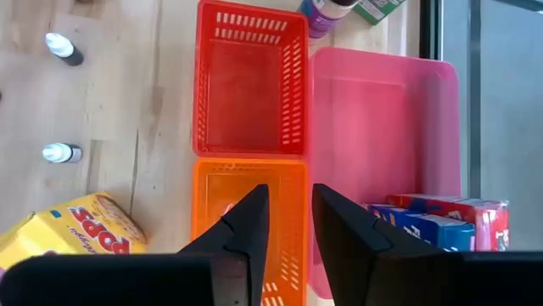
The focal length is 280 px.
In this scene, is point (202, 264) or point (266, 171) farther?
point (266, 171)

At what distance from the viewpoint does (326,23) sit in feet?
0.972

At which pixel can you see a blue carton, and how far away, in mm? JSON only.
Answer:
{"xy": [422, 225], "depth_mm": 254}

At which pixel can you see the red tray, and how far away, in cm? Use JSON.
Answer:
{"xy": [250, 78], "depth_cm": 32.9}

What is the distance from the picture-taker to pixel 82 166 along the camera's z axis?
0.282 meters

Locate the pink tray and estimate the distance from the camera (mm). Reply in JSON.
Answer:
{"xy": [383, 153], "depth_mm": 368}

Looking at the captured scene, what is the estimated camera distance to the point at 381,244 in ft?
0.205

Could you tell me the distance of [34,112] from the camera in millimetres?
274

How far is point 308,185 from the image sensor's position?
0.276 meters

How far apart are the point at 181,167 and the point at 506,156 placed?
5.925 feet

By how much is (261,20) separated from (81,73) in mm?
197

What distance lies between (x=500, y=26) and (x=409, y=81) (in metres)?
1.695

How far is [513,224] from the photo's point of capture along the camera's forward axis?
1.465 meters

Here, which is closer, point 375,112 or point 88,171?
point 88,171

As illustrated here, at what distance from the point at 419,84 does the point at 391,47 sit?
0.219 ft

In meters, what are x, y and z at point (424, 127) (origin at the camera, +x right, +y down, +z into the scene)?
(0.205, -0.033, 0.365)

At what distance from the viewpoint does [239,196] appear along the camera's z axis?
318 millimetres

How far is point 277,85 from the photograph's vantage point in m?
0.337

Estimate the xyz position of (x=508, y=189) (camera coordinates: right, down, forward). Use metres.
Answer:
(1.280, 0.201, 1.471)

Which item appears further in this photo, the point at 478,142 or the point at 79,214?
the point at 478,142
